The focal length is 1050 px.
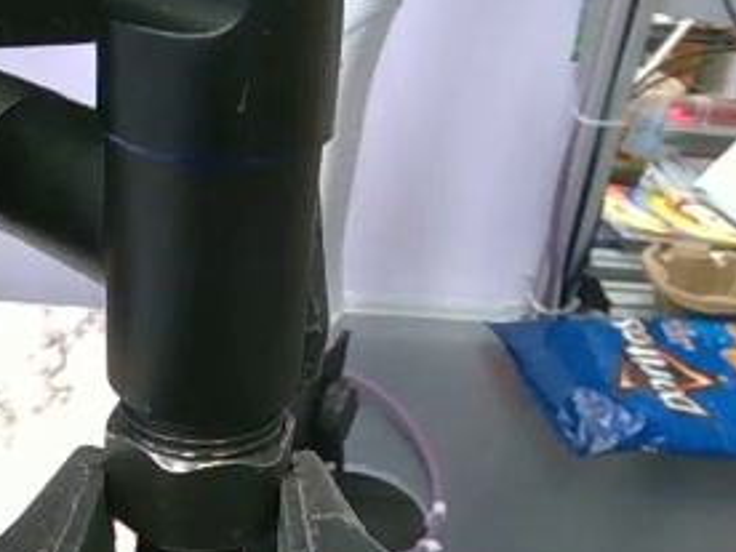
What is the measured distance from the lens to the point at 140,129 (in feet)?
0.359

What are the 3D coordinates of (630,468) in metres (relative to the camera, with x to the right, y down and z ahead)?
(0.184, 0.137, 0.758)

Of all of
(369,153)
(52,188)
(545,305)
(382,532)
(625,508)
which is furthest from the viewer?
(545,305)

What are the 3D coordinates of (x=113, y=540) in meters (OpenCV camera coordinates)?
(-0.032, 0.033, 0.128)

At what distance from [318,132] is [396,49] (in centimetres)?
73.2

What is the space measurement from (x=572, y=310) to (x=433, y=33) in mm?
267

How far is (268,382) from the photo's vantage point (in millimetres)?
123

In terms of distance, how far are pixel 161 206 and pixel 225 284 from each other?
0.037ft

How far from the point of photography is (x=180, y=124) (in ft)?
0.354

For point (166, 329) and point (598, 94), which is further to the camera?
point (598, 94)

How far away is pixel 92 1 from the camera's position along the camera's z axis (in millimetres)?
175

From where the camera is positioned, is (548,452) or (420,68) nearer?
(548,452)

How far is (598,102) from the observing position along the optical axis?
33.00 inches

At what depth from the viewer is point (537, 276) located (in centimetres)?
92.8

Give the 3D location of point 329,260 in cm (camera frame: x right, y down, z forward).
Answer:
(-2.1, -0.8, 54.9)

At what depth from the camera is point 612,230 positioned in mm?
1055

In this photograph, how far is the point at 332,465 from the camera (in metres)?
0.611

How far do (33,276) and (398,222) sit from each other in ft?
1.024

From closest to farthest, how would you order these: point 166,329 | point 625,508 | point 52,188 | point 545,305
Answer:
point 166,329 < point 52,188 < point 625,508 < point 545,305

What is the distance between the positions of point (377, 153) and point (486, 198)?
4.01 inches

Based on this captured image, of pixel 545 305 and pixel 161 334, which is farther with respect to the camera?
pixel 545 305

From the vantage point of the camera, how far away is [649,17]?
810mm
